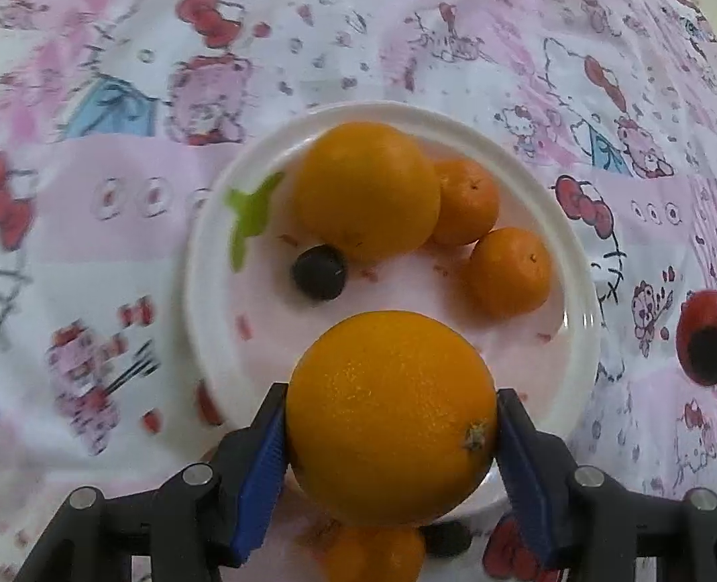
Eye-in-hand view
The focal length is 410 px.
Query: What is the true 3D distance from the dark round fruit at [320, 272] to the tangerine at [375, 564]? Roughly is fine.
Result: They're about 12cm apart.
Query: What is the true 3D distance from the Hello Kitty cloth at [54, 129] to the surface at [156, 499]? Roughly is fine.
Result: They're about 18cm apart.
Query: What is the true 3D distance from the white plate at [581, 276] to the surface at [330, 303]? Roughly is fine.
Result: They're about 13cm apart.
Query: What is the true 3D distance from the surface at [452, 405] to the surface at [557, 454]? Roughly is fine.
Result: They're about 3cm apart.
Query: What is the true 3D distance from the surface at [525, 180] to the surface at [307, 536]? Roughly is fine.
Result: They're about 21cm apart.
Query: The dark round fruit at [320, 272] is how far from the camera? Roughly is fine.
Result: Around 17cm.
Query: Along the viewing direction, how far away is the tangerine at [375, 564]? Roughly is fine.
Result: Estimated at 13cm.
